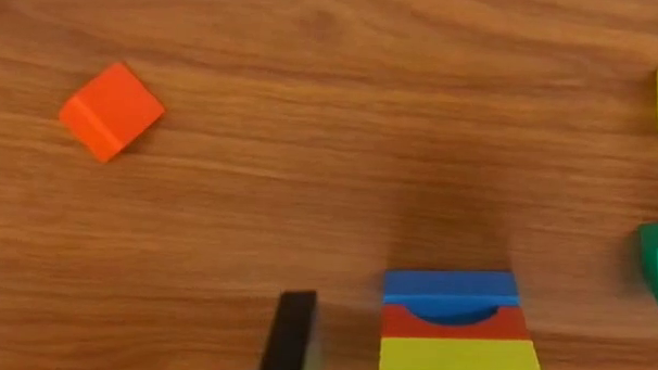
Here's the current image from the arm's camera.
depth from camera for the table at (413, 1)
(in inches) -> approx. 13 inches
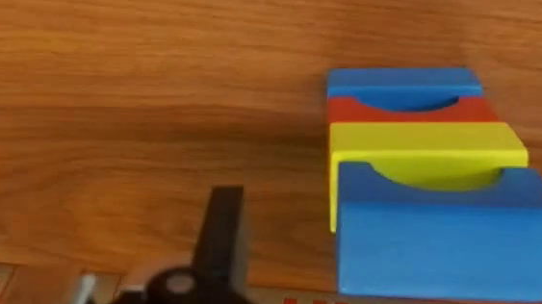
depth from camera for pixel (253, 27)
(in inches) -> approx. 12 inches
